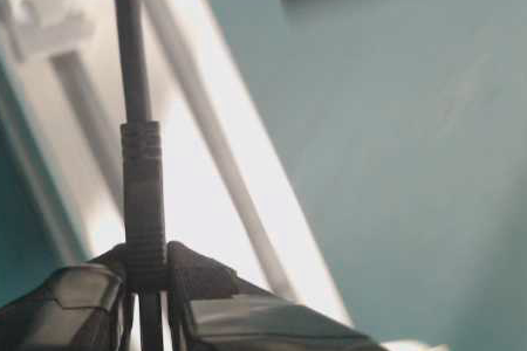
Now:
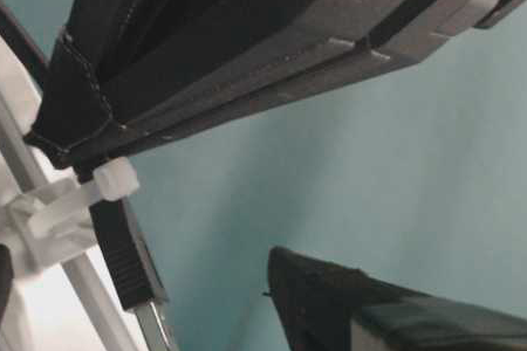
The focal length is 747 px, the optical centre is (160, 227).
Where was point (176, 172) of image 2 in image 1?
[416, 289]
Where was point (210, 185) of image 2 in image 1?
[449, 302]
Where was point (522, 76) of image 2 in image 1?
out of view
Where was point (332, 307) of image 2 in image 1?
on the gripper
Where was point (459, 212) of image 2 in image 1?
out of view
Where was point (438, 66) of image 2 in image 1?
out of view
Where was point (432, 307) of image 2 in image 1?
on the gripper
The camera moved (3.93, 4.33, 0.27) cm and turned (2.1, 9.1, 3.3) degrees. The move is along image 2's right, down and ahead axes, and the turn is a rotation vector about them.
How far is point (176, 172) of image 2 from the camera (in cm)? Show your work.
Same point in image 1: (416, 289)
Lens distortion: small
Corrected for the turn = (416, 289) rotated by (-2.1, -9.1, -3.3) degrees = (294, 303)
Disparity in y = 303 - 172 = 131 px
Pixels from centre = 303 - 227 = 76 px
Depth = (focal length * move down - pixels from centre * move ahead) / disparity = (747 * 4.33 - 76 * 0.27) / 131 = (3234.51 - 20.52) / 131 = 3213.99 / 131 = 24.5 cm
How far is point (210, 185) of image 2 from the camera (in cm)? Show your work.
Same point in image 1: (449, 302)
Lens distortion: small
Corrected for the turn = (449, 302) rotated by (-2.1, -9.1, -3.3) degrees = (325, 313)
Disparity in y = 313 - 185 = 128 px
Pixels from centre = 313 - 227 = 86 px
Depth = (focal length * move down - pixels from centre * move ahead) / disparity = (747 * 4.33 - 86 * 0.27) / 128 = (3234.51 - 23.22) / 128 = 3211.29 / 128 = 25.1 cm
